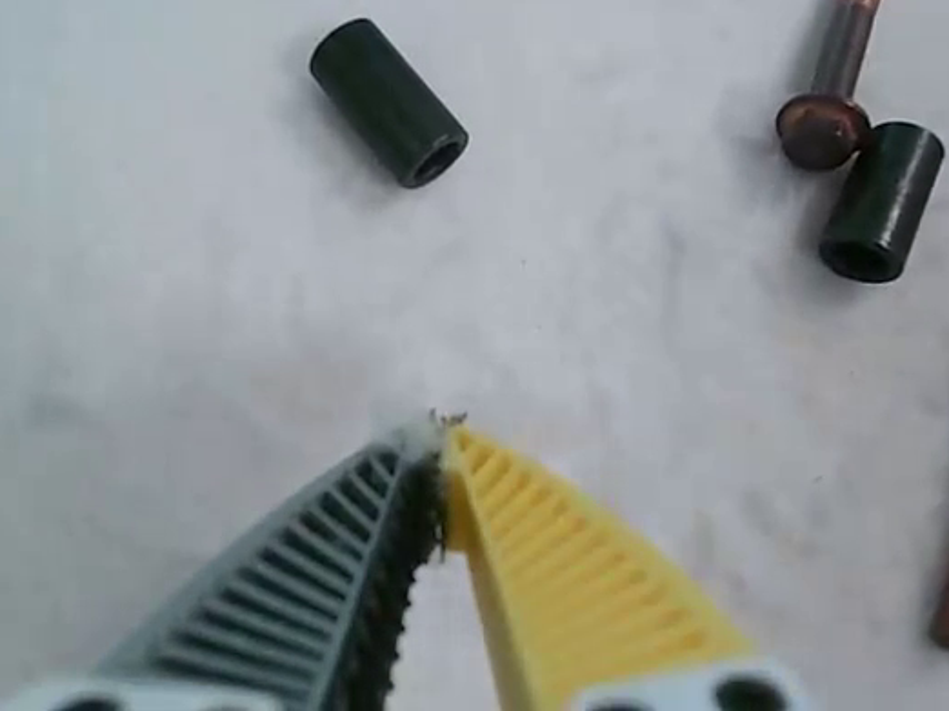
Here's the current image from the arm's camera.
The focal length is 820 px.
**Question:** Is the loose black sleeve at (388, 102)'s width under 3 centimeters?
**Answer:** yep

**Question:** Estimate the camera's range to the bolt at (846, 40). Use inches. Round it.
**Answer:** Depth: 8 inches.

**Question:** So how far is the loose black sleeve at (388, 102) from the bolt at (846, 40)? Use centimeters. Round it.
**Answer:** Roughly 12 centimeters.

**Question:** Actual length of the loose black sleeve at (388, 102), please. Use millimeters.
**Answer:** close to 39 millimeters

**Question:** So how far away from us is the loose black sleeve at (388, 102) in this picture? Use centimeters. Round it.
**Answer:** Roughly 18 centimeters from the viewpoint.

